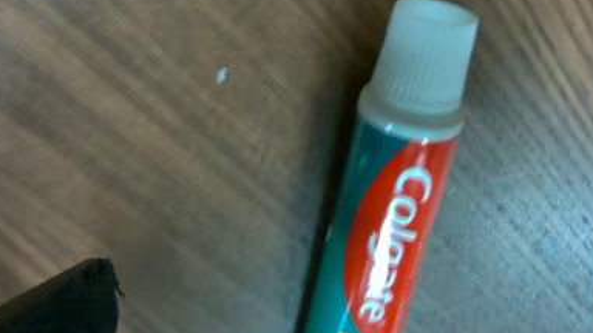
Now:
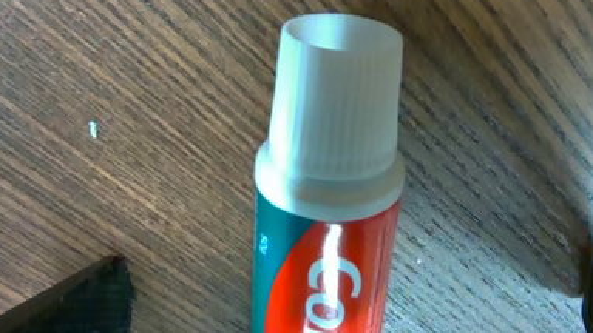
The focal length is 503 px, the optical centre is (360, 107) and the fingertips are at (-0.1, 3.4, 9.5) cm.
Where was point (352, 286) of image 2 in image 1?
[424, 192]
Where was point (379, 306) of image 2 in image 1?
[433, 214]
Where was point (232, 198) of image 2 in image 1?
[318, 135]
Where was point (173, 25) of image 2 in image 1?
out of view
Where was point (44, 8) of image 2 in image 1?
out of view
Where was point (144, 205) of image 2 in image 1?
[250, 137]
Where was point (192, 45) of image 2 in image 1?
[310, 15]
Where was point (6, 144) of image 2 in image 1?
[149, 84]
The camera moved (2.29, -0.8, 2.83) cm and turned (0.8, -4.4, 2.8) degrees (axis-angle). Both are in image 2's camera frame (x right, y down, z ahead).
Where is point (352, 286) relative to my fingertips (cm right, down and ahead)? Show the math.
In image 1: (424, 192)
Lens distortion: small
Without the rotation = (424, 192) rotated by (-0.8, 4.4, -2.8) degrees = (468, 196)
Disparity in x = 468 - 352 = 116 px
Pixels from centre = 468 - 360 = 108 px
Depth = (focal length * move right - pixels from centre * move ahead) / disparity = (503 * 2.29 - 108 * 2.83) / 116 = (1151.87 - 305.64) / 116 = 846.23 / 116 = 7.3 cm
Right of the camera = (x - centre x) * depth / focal length = (352 - 360) * 7.3 / 503 = -0.1 cm
Down from the camera = (y - centre y) * depth / focal length = (286 - 107) * 7.3 / 503 = 2.6 cm
Offset = (right, down, depth) - fingertips = (-0.1, 2.6, 7.3) - (-0.1, 3.4, 9.5) = (0.0, -0.8, -2.2) cm
If I closed now, would that point be between the fingertips? maybe
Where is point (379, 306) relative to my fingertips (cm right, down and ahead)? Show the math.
In image 1: (433, 214)
Lens distortion: small
Without the rotation = (433, 214) rotated by (-0.8, 4.4, -2.8) degrees = (479, 218)
Disparity in x = 479 - 379 = 100 px
Pixels from centre = 479 - 360 = 119 px
Depth = (focal length * move right - pixels from centre * move ahead) / disparity = (503 * 2.29 - 119 * 2.83) / 100 = (1151.87 - 336.77) / 100 = 815.1 / 100 = 8.2 cm
Right of the camera = (x - centre x) * depth / focal length = (379 - 360) * 8.2 / 503 = 0.3 cm
Down from the camera = (y - centre y) * depth / focal length = (306 - 107) * 8.2 / 503 = 3.2 cm
Offset = (right, down, depth) - fingertips = (0.3, 3.2, 8.2) - (-0.1, 3.4, 9.5) = (0.4, -0.2, -1.3) cm
If I closed now, would that point be between the fingertips? yes
